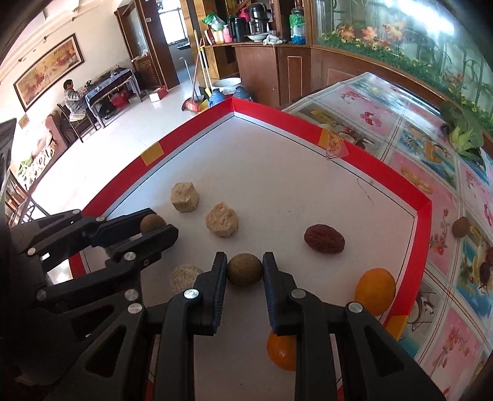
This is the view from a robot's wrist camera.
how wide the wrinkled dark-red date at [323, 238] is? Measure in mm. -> Around 19 millimeters.
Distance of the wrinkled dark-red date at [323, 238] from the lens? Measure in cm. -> Around 11.9 centimeters.
